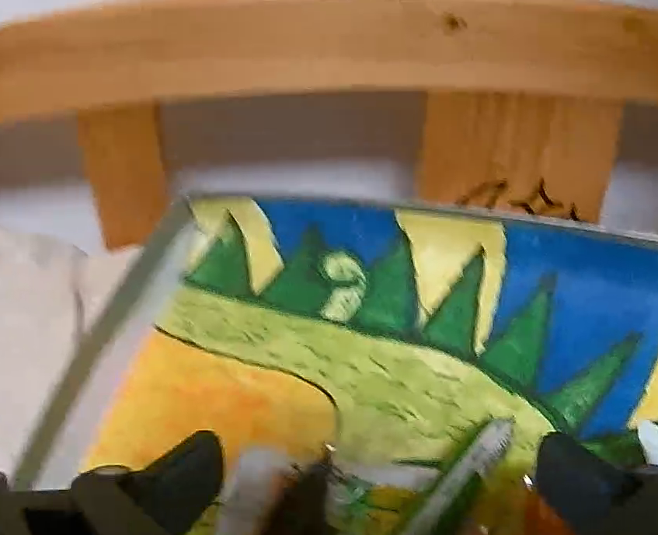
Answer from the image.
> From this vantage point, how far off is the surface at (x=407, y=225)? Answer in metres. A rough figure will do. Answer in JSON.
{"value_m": 0.29}
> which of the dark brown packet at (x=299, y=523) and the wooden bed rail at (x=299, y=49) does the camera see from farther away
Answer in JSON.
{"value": "wooden bed rail"}
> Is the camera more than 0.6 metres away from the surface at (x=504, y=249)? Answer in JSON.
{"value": false}
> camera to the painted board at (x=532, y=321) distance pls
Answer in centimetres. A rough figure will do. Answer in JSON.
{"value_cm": 26}
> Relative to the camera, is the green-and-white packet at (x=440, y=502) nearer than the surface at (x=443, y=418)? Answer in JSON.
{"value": true}
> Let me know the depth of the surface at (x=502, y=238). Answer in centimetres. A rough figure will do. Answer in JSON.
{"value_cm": 27}
